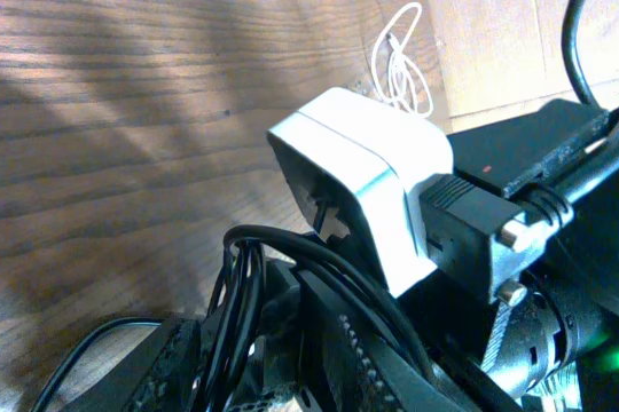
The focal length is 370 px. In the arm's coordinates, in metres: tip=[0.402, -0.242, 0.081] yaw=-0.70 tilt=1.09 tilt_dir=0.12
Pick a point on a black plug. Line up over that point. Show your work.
Black plug: at (469, 223)
Where the gripper would land: (258, 337)
Gap right in the picture ≈ 0.012 m
Gap up in the picture ≈ 0.026 m
Picture right, in the arm's axes = (cos(yaw), sin(yaw)) = (cos(-0.70), sin(-0.70)) = (0.765, -0.644)
Picture up, in the arm's axes = (-sin(yaw), cos(yaw)) = (0.644, 0.765)
Move = gap right · picture right + gap up · picture up = 0.012 · (0.765, -0.644) + 0.026 · (0.644, 0.765) = (0.026, 0.012) m
Goal = tip + move = (0.402, -0.242) + (0.026, 0.012) = (0.428, -0.230) m
Distance to move = √(0.026² + 0.012²) = 0.029 m
Lined up before the move (within 0.02 m)? 0.029 ≥ 0.02, so no
